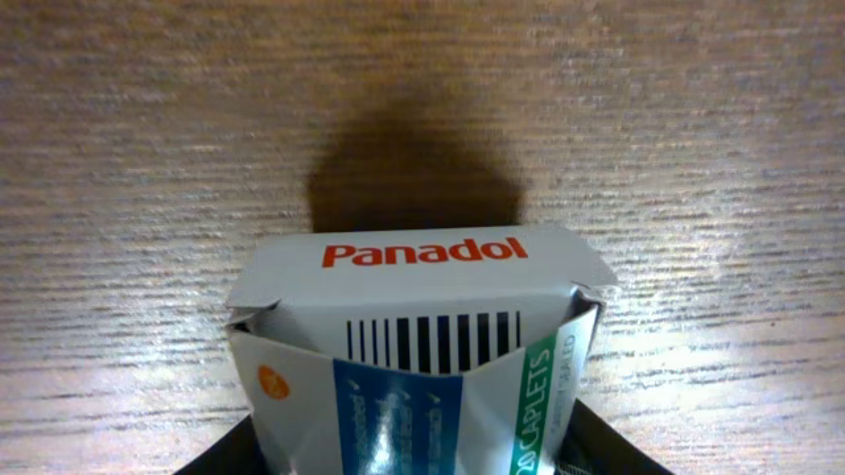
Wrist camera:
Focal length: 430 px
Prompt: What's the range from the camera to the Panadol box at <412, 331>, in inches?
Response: That's 2.2 inches.

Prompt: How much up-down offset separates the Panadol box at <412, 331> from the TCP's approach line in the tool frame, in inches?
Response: 1.5 inches up in the tool frame.

